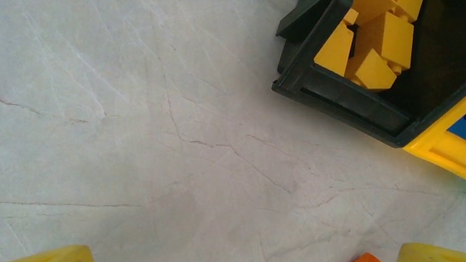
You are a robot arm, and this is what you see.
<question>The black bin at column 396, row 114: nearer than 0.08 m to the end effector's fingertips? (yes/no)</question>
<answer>No</answer>
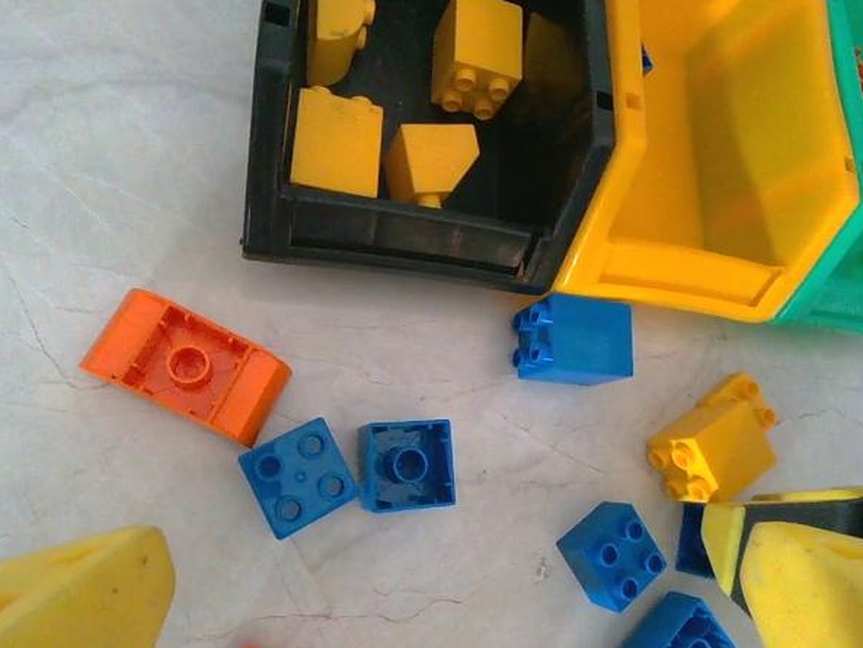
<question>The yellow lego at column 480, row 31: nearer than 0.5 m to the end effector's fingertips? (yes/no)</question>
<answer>Yes</answer>
